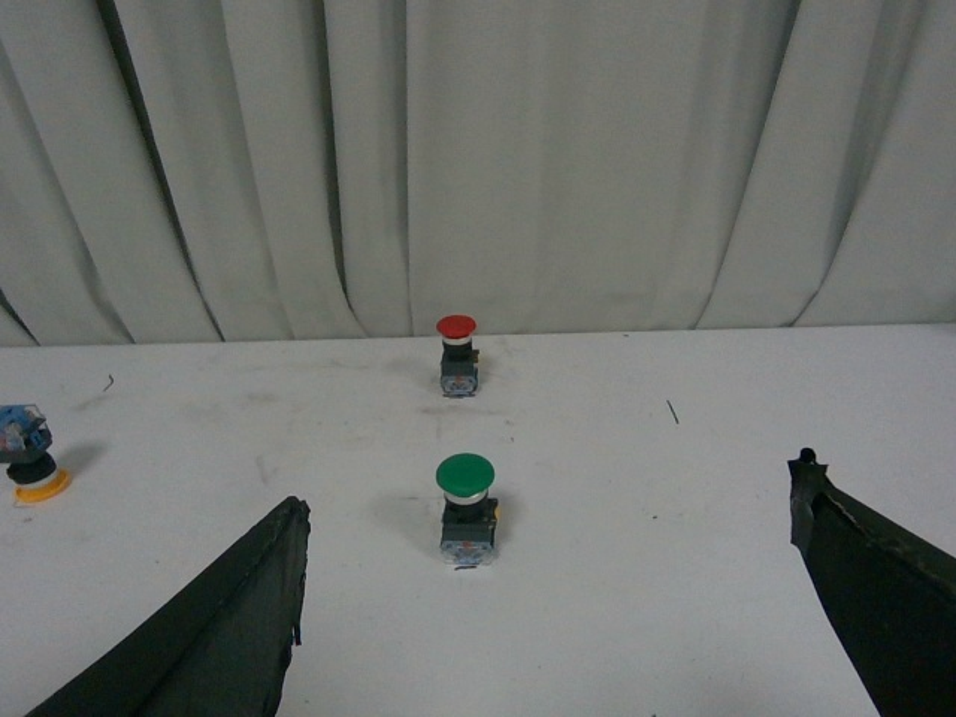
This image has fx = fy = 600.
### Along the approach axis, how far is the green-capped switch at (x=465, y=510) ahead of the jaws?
20.9 centimeters.

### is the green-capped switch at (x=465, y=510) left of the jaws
Yes.

